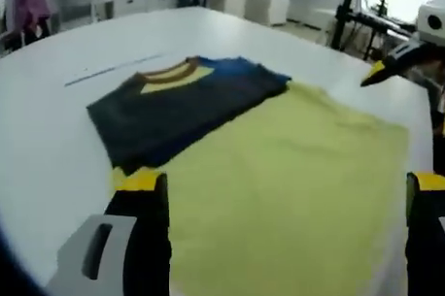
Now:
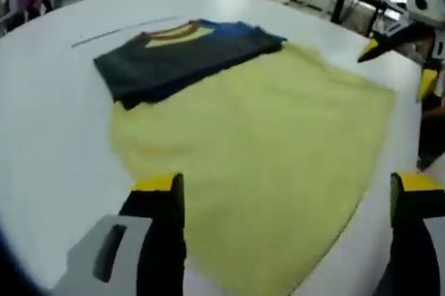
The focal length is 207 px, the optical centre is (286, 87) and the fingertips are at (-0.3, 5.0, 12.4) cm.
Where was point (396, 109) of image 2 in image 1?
[411, 148]
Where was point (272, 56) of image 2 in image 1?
[277, 100]
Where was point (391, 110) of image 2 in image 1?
[405, 151]
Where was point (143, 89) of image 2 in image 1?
[142, 152]
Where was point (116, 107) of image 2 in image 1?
[115, 173]
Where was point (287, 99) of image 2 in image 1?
[298, 155]
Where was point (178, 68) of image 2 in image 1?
[177, 122]
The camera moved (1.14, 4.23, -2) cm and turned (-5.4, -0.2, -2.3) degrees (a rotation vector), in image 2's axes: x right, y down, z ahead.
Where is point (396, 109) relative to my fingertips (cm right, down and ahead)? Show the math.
In image 1: (411, 148)
Lens distortion: too large to triangulate
Estimated depth: about 30.6 cm
Right of the camera: about 18.2 cm
Down from the camera: about 3.6 cm
From the fingertips = (right, down, depth) - fingertips = (18.2, 3.6, 30.6) - (-0.3, 5.0, 12.4) = (18.5, -1.4, 18.2) cm
Is that point where the fingertips would close? no
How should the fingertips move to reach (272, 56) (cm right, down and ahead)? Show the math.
In image 1: (277, 100)
Lens distortion: small
Corrected for the turn = (277, 100) rotated by (5.4, 0.2, 2.3) degrees = (278, 80)
Disparity in y = 80 - 56 = 24 px
Pixels from centre = 80 - 87 = -7 px
Depth = (focal length * move down - pixels from centre * move ahead) / disparity = (207 * 4.23 - (-7) * (-2)) / 24 = (875.61 - 14) / 24 = 861.61 / 24 = 35.9 cm
Right of the camera = (x - centre x) * depth / focal length = (272 - 286) * 35.9 / 207 = -2.4 cm
Down from the camera = (y - centre y) * depth / focal length = (56 - 87) * 35.9 / 207 = -5.4 cm
From the fingertips = (right, down, depth) - fingertips = (-2.4, -5.4, 35.9) - (-0.3, 5.0, 12.4) = (-2.1, -10.4, 23.5) cm
Is that point where the fingertips would close? no
